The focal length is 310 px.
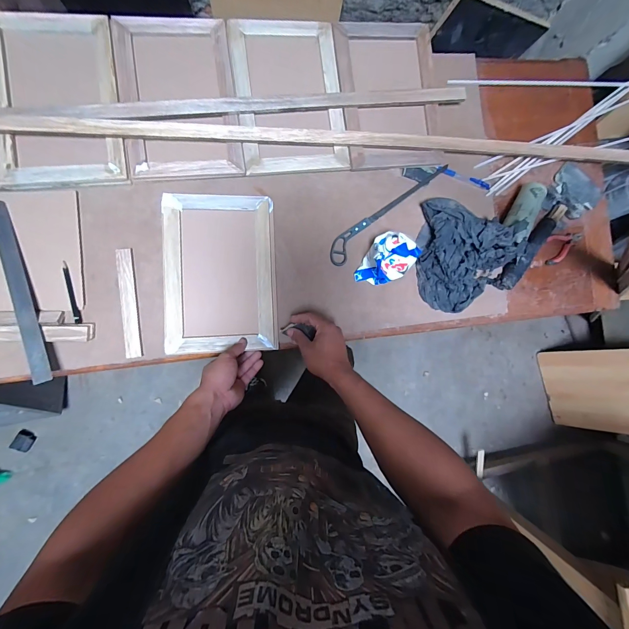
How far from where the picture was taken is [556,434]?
1581 millimetres

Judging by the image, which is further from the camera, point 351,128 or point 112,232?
point 351,128

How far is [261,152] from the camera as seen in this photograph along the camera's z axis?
605 millimetres

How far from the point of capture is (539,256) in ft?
2.366

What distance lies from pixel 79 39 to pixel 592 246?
114.3 centimetres

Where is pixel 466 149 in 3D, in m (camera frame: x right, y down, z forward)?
(0.321, -0.348, 0.658)

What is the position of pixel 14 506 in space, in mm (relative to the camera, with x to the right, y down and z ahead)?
(-1186, 759, 1234)

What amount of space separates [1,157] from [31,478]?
4.229ft

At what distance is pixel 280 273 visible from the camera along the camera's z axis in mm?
622

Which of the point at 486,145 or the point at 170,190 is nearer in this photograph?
the point at 170,190

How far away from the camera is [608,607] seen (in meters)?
0.743

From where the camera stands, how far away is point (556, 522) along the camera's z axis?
132.0cm

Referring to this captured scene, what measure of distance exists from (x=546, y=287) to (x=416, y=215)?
354mm

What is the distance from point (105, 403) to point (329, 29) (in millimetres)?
1433

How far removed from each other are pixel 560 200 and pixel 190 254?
0.823 m

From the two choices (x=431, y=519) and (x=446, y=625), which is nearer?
(x=446, y=625)

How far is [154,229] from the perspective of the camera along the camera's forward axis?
59.2 centimetres

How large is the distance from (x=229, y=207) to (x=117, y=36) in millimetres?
366

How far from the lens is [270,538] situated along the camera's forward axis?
24.8 centimetres

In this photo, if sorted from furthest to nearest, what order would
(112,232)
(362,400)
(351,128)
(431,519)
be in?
(351,128) > (112,232) > (362,400) > (431,519)

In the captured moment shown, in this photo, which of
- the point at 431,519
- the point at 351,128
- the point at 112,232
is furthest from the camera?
the point at 351,128

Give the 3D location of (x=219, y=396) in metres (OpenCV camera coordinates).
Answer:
(-0.146, 0.125, 0.478)

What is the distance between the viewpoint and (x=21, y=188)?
54.6 centimetres
